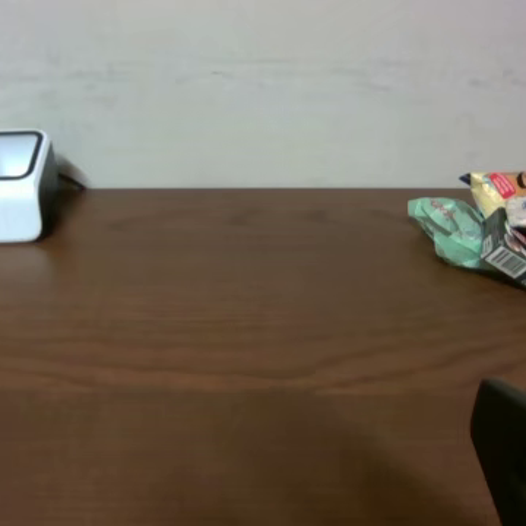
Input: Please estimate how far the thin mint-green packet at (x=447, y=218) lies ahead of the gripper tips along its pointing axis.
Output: 37.3 centimetres forward.
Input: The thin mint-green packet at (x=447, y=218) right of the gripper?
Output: Yes
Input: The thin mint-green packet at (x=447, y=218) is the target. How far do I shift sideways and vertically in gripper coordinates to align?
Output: 22.5 centimetres right; 8.5 centimetres down.
